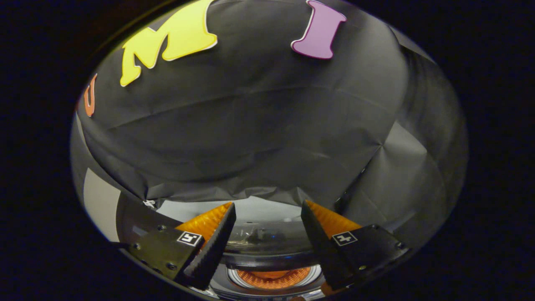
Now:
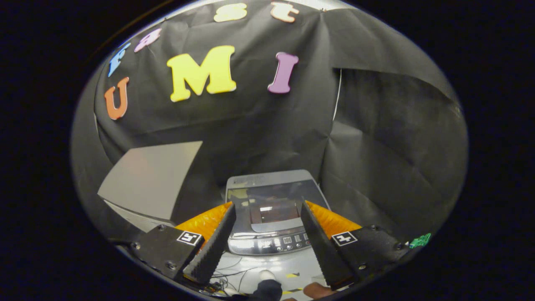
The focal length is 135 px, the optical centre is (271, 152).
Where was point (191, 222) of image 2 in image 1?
on the gripper
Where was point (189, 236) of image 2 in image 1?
on the gripper
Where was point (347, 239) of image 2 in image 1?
on the gripper
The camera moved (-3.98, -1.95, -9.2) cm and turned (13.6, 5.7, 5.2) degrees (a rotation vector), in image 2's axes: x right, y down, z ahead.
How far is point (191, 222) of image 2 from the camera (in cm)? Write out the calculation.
In image 1: it moves with the camera, so can't triangulate
Depth by eye ≈ 8.7 cm
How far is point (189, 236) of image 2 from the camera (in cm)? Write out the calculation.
In image 1: it moves with the camera, so can't triangulate
Depth by eye ≈ 6.0 cm
